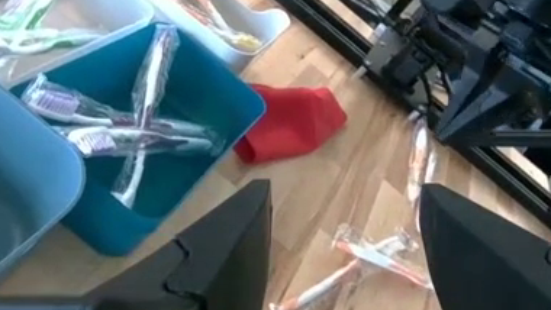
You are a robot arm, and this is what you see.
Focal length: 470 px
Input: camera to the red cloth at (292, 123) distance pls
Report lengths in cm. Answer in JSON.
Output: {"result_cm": 51.4}
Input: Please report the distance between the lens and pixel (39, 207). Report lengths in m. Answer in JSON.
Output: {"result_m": 0.297}
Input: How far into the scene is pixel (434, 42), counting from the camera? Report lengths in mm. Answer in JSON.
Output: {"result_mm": 672}
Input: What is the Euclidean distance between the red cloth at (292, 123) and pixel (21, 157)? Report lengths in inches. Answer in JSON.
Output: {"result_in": 11.3}
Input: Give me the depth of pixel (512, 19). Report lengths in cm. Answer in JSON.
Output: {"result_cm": 30.4}
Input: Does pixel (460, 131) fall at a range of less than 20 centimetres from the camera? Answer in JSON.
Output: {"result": false}
